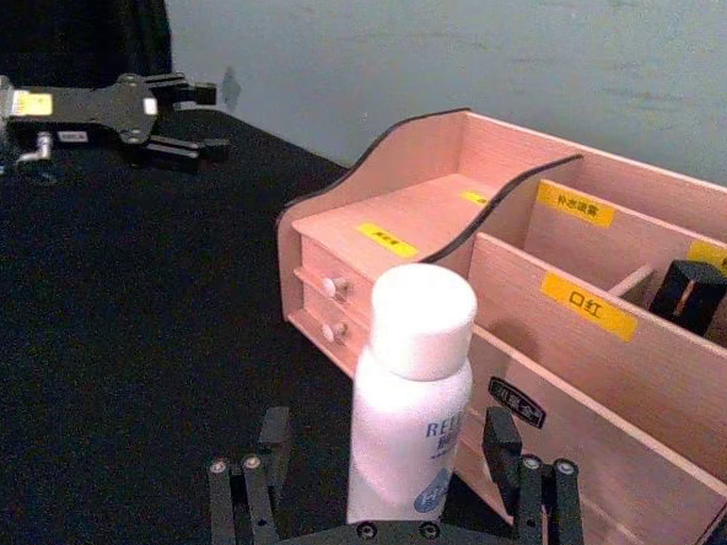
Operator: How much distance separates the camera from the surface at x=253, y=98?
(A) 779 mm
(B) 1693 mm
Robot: (A)
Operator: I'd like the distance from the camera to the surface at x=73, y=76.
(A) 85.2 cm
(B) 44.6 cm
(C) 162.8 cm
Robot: (A)
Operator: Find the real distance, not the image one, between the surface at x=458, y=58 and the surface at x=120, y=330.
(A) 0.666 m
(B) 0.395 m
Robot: (B)
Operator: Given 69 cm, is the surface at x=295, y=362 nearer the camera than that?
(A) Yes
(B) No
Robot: (A)
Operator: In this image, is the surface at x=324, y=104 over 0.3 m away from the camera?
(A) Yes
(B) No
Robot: (A)
